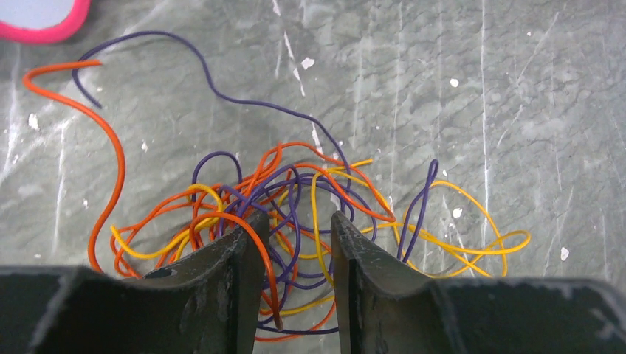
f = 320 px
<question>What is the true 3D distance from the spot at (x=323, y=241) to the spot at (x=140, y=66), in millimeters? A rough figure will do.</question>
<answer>138 millimetres</answer>
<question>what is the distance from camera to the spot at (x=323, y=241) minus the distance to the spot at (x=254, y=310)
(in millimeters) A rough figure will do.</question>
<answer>70 millimetres</answer>
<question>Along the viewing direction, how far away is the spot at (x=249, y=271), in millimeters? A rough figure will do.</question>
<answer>108 millimetres</answer>
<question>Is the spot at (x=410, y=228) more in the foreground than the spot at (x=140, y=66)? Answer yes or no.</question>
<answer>no</answer>
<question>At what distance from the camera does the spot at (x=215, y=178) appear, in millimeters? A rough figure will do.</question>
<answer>172 millimetres</answer>
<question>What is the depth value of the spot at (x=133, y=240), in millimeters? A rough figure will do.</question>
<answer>157 millimetres</answer>
